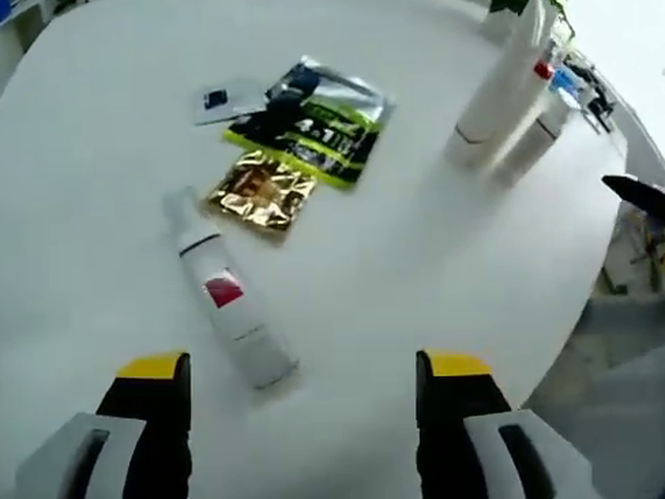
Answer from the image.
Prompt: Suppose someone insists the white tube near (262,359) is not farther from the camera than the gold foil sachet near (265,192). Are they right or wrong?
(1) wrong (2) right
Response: 2

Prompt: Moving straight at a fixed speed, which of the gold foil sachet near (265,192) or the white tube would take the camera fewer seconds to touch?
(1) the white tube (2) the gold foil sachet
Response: 1

